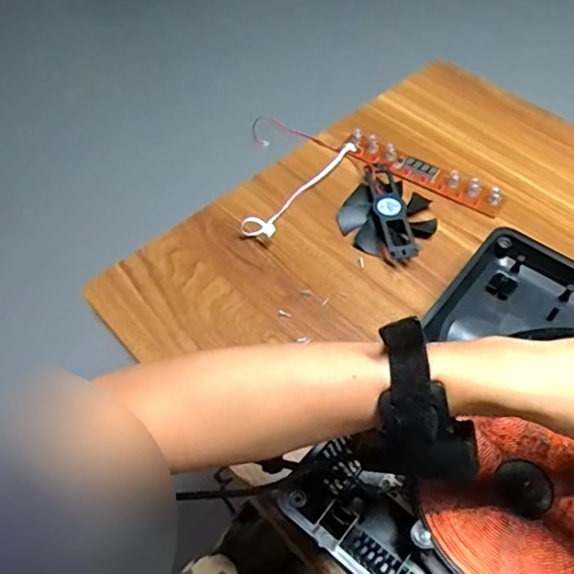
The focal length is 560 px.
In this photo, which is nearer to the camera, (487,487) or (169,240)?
(487,487)

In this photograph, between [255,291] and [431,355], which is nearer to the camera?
[431,355]

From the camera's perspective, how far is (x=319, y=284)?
587 mm

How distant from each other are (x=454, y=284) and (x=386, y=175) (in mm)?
188

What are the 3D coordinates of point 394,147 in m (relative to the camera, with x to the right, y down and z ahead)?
(0.133, -0.172, 0.693)

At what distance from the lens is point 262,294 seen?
0.58 m

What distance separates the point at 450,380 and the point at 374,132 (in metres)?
0.48

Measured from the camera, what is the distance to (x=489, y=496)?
0.41 meters

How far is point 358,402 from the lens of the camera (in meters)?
0.30

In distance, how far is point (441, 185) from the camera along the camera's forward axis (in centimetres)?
65.3

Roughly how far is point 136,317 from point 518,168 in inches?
18.73

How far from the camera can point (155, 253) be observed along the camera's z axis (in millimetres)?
613

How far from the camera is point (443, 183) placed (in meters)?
0.65

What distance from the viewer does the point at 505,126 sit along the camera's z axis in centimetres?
71.4

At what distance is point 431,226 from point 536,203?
126 millimetres

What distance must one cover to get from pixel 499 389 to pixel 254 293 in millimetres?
329

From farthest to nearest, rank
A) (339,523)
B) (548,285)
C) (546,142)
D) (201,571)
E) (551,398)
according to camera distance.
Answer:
(546,142) → (201,571) → (548,285) → (339,523) → (551,398)

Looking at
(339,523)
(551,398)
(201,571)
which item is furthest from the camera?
(201,571)

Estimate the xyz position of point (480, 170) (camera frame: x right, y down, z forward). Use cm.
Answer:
(23.4, -14.1, 67.9)

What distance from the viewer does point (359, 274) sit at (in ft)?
1.93

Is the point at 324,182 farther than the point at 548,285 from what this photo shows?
Yes

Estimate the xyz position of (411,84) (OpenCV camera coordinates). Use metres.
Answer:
(0.170, -0.276, 0.768)

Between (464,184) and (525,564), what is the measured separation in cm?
41.0
